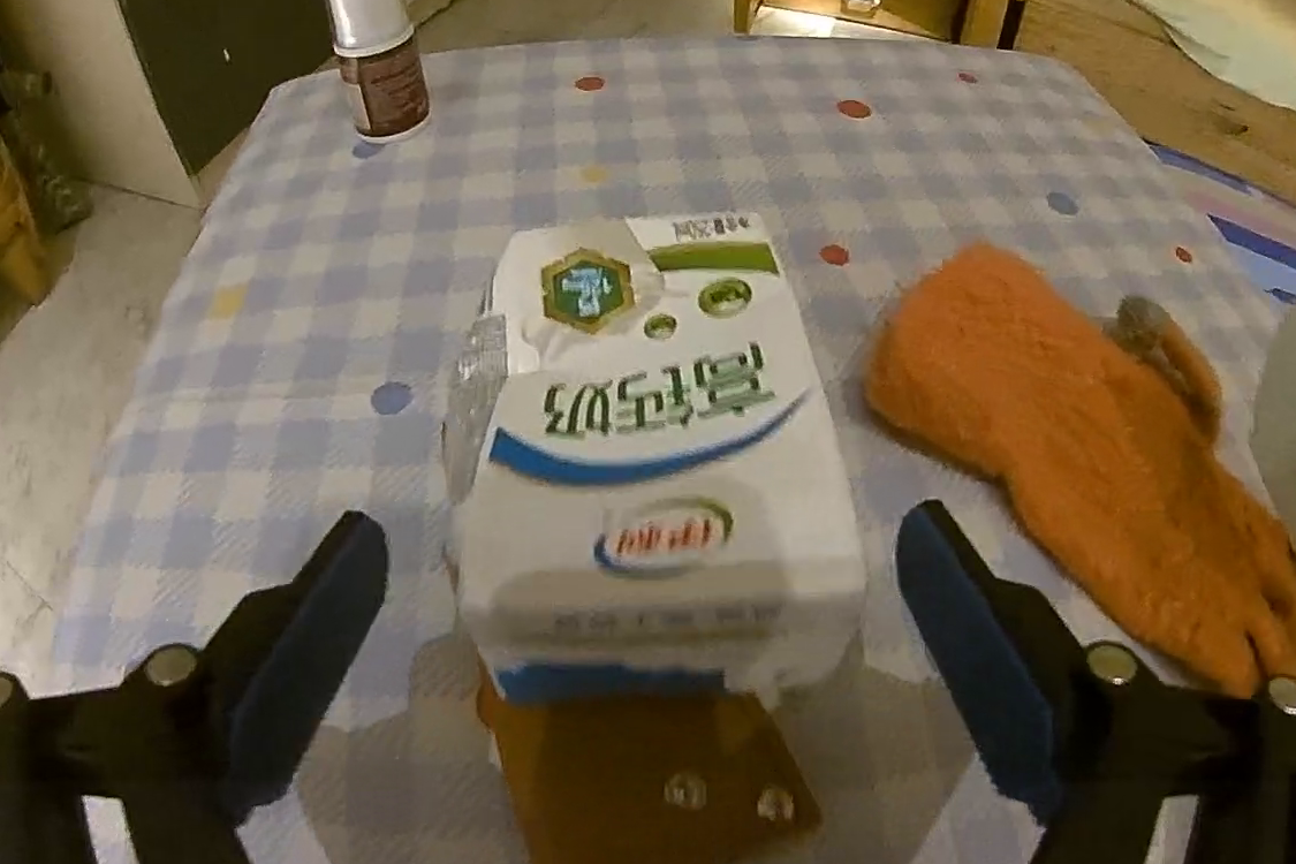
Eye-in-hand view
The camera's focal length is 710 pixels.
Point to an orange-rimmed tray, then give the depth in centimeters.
I can't spot any orange-rimmed tray.
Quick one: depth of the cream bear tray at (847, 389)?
I don't see a cream bear tray.
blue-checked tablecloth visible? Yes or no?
yes
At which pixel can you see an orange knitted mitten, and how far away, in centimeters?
(1082, 445), 15.7 cm
